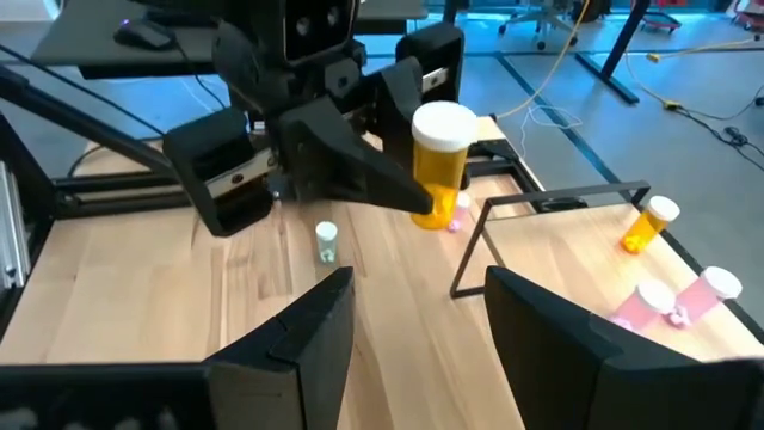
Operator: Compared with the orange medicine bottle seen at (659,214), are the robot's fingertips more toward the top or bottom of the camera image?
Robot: bottom
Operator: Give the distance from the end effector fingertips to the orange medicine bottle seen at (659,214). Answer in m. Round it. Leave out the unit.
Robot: 0.35
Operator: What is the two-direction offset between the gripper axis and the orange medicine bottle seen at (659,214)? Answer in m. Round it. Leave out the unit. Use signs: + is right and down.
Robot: (0.24, 0.07)
